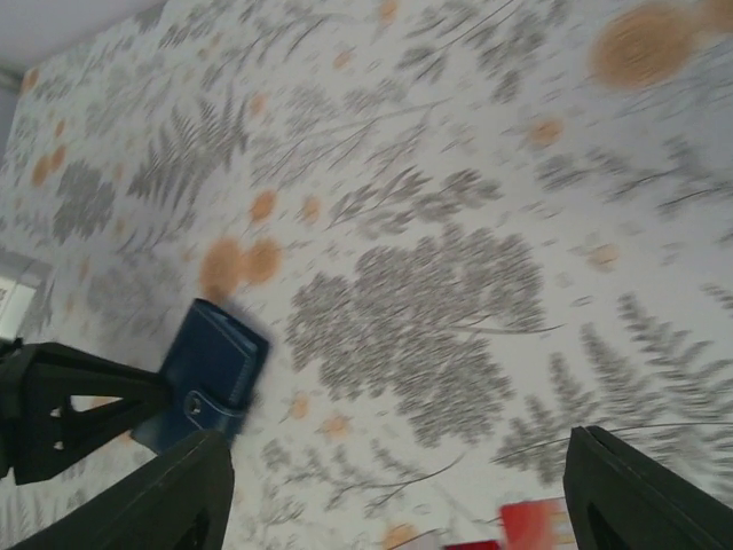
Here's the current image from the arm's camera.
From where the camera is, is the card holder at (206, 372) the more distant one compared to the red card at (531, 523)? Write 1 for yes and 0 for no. 1
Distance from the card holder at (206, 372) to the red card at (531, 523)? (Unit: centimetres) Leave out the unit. 20.8
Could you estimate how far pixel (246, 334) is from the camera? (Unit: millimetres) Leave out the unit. 305
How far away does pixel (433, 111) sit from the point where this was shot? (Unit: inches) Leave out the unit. 10.5
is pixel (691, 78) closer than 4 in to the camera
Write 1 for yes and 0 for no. 0
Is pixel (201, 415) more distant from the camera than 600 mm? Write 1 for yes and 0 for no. 0
